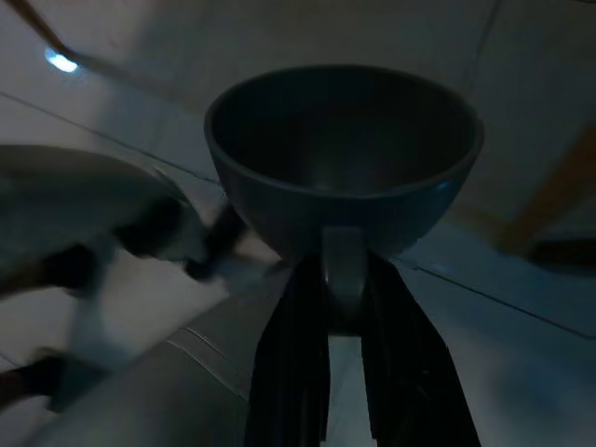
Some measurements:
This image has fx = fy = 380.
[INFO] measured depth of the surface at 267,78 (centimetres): 15.1
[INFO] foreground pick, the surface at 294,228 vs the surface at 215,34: surface at 294,228
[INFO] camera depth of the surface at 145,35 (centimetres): 88.3
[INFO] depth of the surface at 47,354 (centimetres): 82.8
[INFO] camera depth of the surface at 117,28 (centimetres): 89.7
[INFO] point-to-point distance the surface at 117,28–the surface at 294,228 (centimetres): 100.3
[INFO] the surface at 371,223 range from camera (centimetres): 10.5
